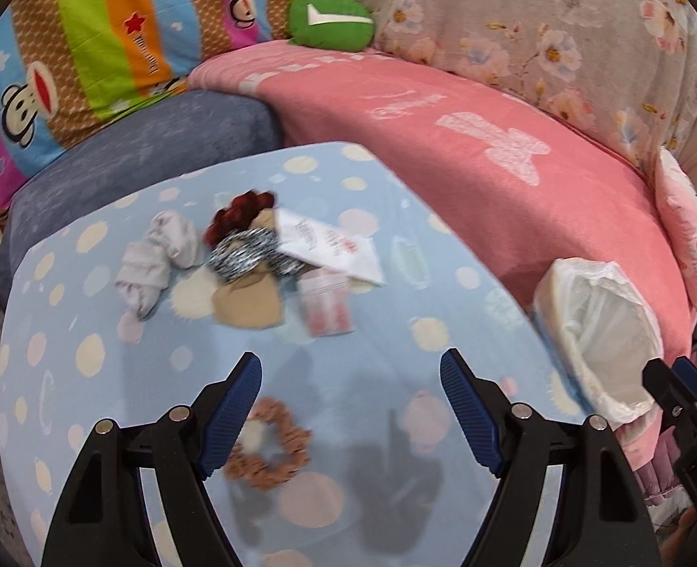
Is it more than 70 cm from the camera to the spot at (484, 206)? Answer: no
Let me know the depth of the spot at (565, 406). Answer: About 21.7 cm.
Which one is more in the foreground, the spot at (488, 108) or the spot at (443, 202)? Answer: The spot at (443, 202) is closest.
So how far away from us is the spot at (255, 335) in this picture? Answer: Roughly 24.3 cm from the viewpoint.
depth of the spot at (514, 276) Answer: About 44.2 cm.
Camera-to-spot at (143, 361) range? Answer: I'd say 21.1 cm.
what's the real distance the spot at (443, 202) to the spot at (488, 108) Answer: The distance is about 39.5 cm.
